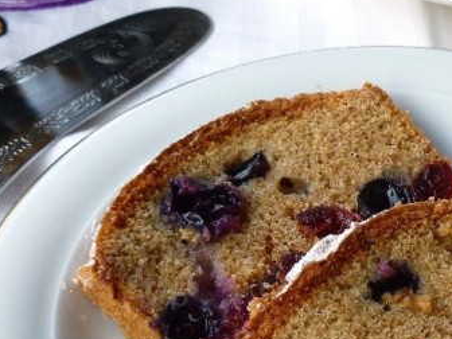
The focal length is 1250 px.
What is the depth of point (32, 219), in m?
0.309
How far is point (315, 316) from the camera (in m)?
0.286
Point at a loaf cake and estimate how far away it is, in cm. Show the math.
Location: (249, 214)
Edge pixels: (101, 308), (408, 115)
Apparent span = √((408 − 101)² + (308 − 115)²) = 363 px
True span ≈ 9.0 cm
Depth = focal length × true span / apparent span = 1250 × 9.0 / 363 = 31.0 cm
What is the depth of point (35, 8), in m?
0.426
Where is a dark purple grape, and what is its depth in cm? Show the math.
Location: (203, 207)
Edge pixels: (163, 199), (245, 214)
Apparent span = √((245 − 163)² + (214 − 199)²) = 83 px
True span ≈ 2.1 cm
Depth = focal length × true span / apparent span = 1250 × 2.1 / 83 = 31.6 cm
